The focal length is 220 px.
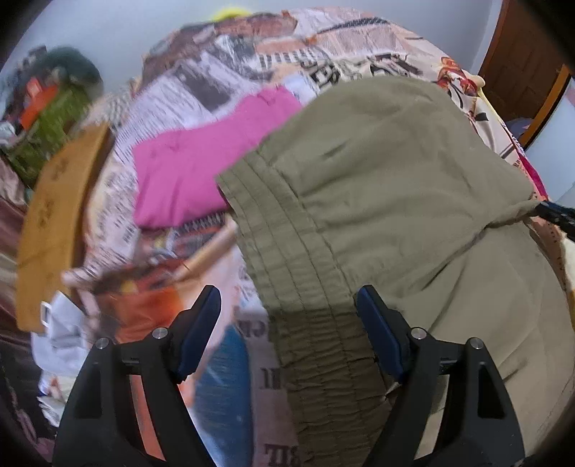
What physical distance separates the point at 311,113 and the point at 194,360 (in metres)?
0.22

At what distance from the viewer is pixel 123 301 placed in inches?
6.41

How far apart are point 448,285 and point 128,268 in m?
0.26

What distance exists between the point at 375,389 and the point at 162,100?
0.47 meters

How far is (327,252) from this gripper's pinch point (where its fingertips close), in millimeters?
33

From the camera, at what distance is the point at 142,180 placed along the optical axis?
23.7 centimetres

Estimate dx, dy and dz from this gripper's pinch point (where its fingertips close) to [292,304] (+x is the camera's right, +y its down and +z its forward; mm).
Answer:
(3, 9, -3)

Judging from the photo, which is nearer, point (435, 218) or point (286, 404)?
point (286, 404)

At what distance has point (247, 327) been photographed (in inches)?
5.51

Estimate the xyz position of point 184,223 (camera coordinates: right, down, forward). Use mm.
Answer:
(-115, -9, 224)

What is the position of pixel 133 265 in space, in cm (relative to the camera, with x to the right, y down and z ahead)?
(-14.9, 3.2, 17.3)

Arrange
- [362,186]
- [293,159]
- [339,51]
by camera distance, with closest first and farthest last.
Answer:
[362,186], [293,159], [339,51]

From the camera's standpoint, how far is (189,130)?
28.5 cm

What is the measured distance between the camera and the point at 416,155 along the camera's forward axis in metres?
0.16

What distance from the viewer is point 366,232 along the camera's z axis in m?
0.14

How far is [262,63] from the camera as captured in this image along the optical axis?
352 millimetres

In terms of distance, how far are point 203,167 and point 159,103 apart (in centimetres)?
21.3

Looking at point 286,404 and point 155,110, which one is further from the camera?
point 155,110

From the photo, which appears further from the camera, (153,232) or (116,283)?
(153,232)

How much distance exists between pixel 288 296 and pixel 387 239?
0.07 metres

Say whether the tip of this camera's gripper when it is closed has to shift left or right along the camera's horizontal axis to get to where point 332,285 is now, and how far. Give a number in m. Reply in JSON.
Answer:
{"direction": "right", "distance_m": 0.026}

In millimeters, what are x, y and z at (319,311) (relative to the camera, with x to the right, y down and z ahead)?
(18, 46, 121)

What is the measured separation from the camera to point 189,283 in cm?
19.3

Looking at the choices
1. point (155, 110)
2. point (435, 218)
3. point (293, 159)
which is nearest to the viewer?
point (435, 218)

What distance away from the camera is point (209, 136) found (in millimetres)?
274

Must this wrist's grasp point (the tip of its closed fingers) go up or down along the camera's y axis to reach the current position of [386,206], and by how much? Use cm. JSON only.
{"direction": "up", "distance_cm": 5.3}

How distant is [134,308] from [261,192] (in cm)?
16.3
